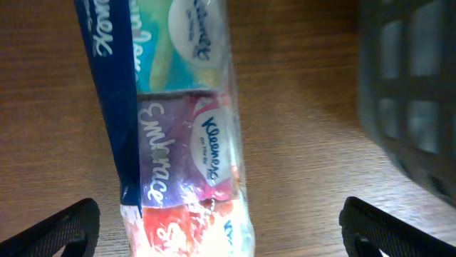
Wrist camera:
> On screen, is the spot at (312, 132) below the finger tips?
no
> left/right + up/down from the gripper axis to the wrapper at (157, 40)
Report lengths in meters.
0.030 m left; 0.063 m up
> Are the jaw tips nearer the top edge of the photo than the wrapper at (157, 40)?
no
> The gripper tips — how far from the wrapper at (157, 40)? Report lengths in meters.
0.078 m
